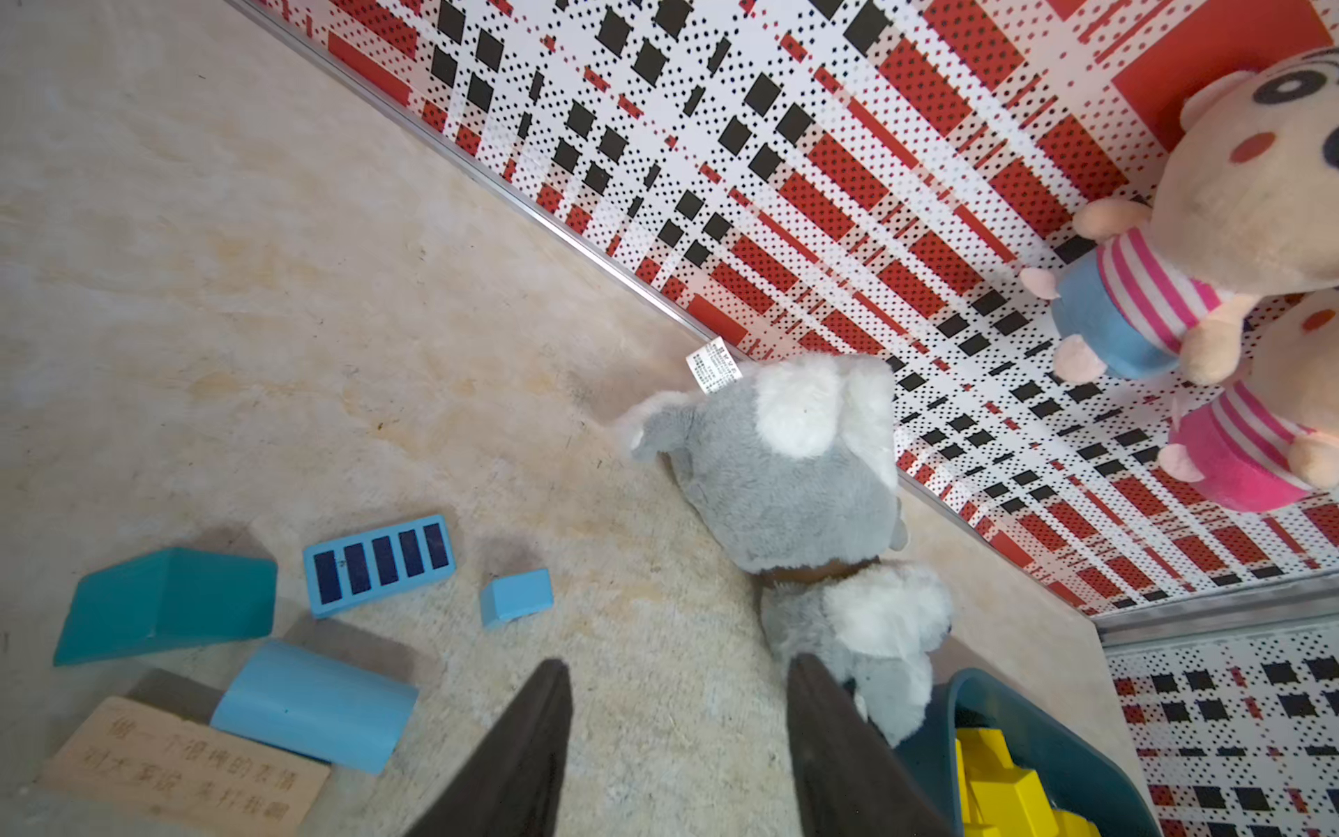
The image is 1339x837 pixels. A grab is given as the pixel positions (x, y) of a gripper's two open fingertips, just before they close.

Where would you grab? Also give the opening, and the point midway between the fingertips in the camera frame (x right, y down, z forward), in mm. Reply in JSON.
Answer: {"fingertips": [[372, 515], [394, 625]], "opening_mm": 52, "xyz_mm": [-142, 70, 227]}

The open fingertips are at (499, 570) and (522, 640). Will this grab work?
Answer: Yes

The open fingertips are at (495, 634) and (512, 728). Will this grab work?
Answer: No

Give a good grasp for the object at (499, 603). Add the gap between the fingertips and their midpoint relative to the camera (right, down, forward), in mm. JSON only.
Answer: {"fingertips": [[503, 564], [518, 648]], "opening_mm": 41, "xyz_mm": [-87, 94, 246]}

